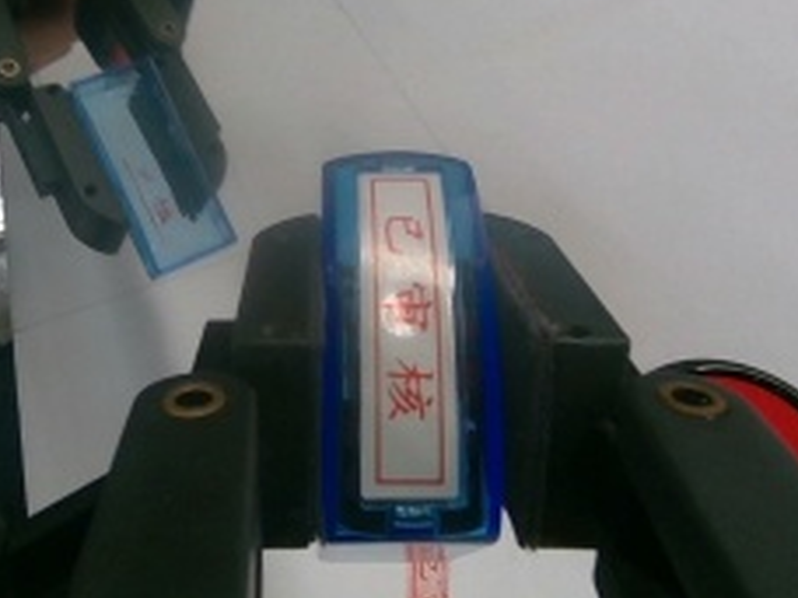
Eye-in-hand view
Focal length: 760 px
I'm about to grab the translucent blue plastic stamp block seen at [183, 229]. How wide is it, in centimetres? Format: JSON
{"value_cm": 2.1}

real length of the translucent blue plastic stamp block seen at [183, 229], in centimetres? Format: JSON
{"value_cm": 5.1}

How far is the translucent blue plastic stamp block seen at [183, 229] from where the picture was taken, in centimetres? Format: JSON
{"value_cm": 18.6}

